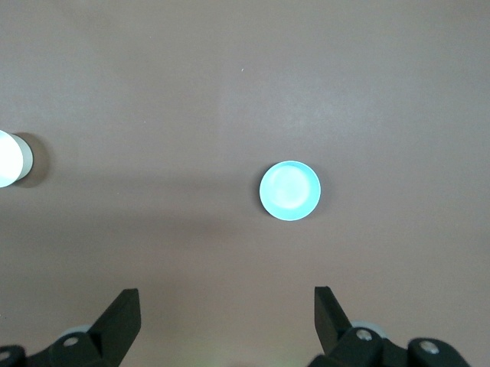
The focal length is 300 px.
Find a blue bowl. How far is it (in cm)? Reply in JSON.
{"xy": [289, 190], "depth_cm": 62.7}
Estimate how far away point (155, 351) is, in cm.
71.4
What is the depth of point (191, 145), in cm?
63.1
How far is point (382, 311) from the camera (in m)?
0.674
